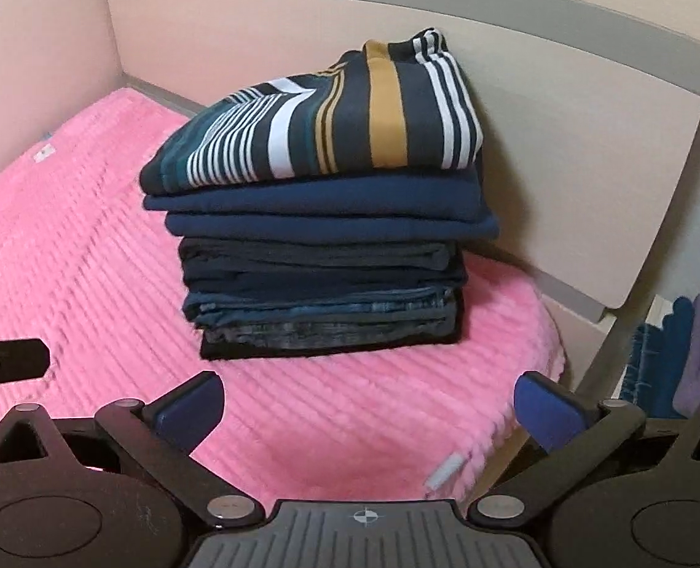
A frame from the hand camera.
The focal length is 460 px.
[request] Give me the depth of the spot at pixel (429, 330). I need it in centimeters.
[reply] 51.4cm or so.
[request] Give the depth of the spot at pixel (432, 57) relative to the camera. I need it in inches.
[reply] 17.4in from the camera.
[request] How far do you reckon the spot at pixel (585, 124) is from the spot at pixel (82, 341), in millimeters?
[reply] Estimated: 770mm.
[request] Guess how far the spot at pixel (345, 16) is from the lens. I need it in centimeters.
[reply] It's 53.1cm away.
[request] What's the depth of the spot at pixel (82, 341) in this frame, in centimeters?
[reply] The camera is 65.6cm from the spot at pixel (82, 341).
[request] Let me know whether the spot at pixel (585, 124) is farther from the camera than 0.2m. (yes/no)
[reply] Yes
